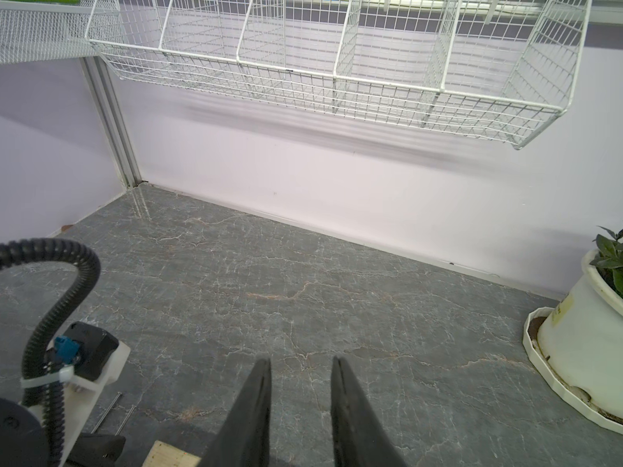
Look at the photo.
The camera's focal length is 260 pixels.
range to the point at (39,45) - 33cm.
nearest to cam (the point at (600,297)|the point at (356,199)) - The point at (600,297).
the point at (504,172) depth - 45cm.
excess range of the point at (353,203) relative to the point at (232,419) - 49cm.
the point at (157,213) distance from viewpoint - 56cm.
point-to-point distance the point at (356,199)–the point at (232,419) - 51cm.
